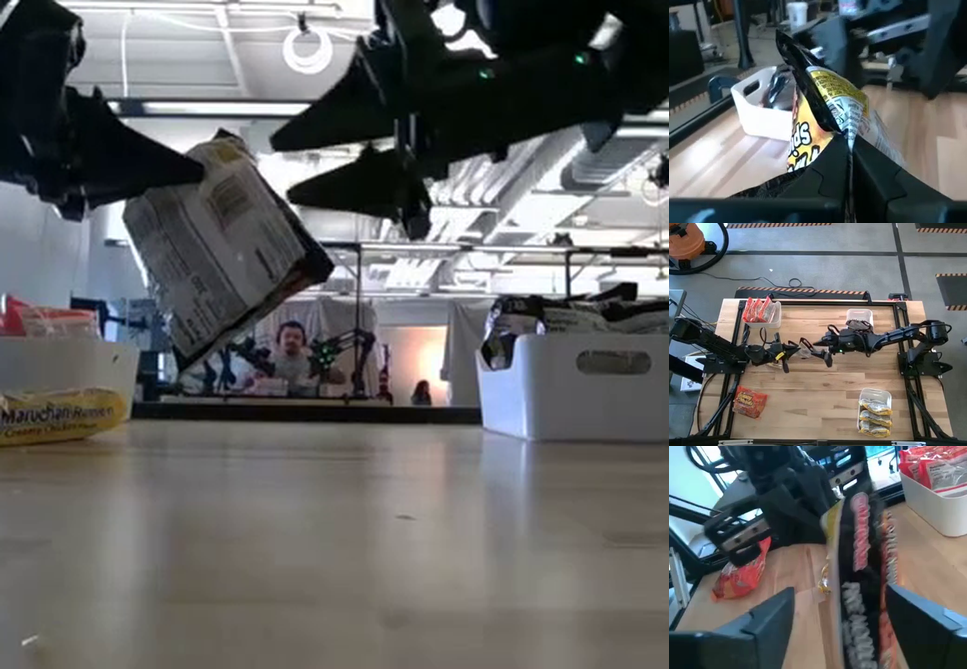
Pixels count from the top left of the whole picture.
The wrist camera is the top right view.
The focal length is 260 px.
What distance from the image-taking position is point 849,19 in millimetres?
211

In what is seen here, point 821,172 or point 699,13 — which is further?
point 699,13

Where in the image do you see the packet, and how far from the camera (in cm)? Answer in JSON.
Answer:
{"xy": [828, 96], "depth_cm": 12.1}

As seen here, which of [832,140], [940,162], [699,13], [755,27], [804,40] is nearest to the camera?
[832,140]

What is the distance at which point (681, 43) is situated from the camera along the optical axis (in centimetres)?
328.2

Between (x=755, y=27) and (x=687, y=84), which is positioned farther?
(x=755, y=27)

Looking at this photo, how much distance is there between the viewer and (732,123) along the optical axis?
505 millimetres

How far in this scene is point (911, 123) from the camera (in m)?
0.477

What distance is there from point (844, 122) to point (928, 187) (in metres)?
0.051

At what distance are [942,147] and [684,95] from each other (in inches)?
120.59

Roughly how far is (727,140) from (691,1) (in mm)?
4409

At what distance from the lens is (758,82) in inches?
20.44

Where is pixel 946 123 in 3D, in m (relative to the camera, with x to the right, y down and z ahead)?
(0.232, 0.022, 0.467)

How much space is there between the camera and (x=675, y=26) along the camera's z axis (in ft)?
12.112

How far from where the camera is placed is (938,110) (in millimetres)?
514

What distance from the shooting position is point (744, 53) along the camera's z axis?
377.2 cm

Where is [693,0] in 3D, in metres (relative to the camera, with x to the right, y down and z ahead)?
(-1.947, -1.747, 4.093)

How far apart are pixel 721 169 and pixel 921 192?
0.366 meters
